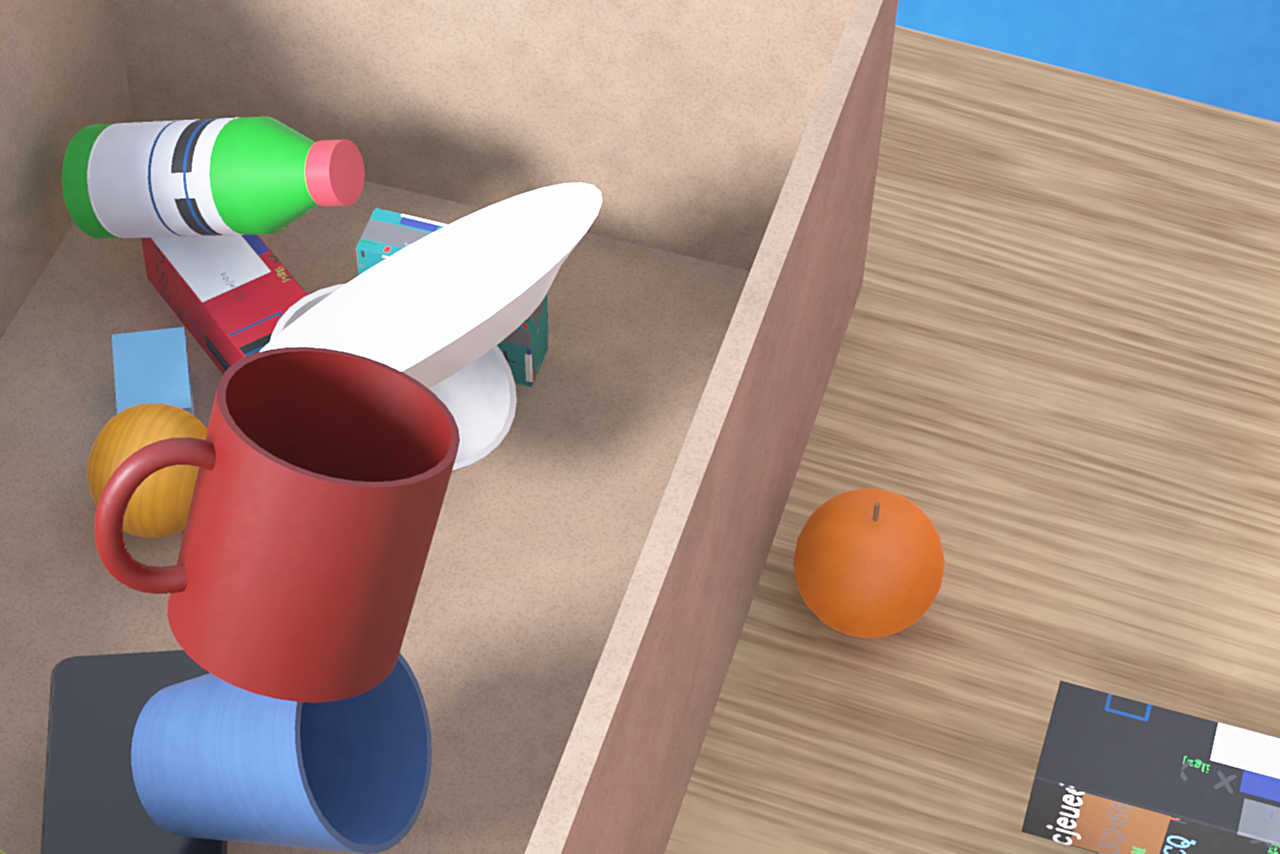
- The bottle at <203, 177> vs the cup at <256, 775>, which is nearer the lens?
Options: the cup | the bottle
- the cup
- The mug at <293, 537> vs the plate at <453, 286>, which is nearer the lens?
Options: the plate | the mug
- the mug
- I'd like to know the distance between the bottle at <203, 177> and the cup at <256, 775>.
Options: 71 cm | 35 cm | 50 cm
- 35 cm
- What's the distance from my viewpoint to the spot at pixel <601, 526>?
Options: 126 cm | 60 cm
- 126 cm
